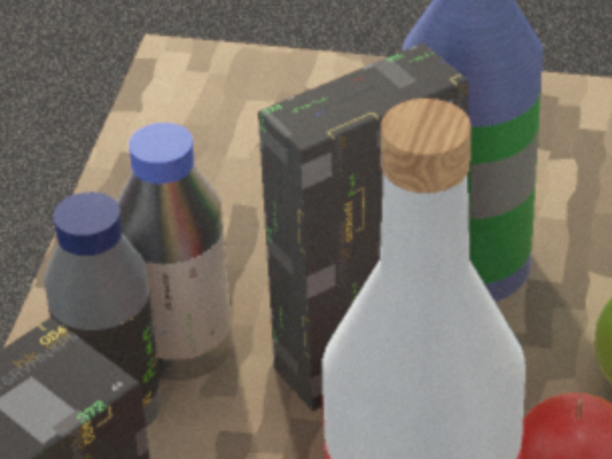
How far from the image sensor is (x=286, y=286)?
90.9 centimetres

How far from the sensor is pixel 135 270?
2.911 feet

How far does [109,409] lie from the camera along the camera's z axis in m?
0.76

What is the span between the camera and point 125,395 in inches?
30.15

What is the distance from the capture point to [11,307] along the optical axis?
1901mm

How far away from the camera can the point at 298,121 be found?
2.785 ft
